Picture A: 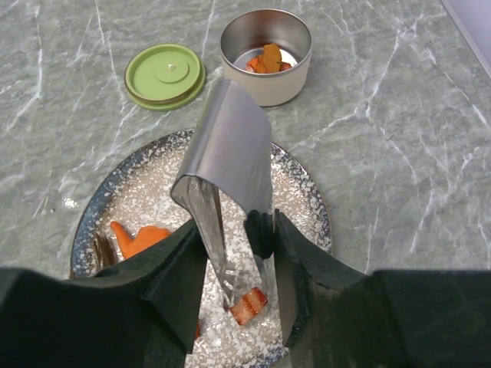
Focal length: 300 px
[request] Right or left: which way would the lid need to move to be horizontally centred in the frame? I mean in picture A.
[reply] right
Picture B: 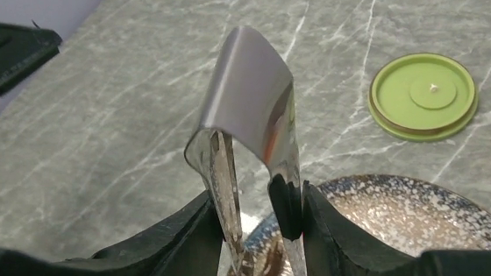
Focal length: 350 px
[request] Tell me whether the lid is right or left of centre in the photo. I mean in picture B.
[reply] right
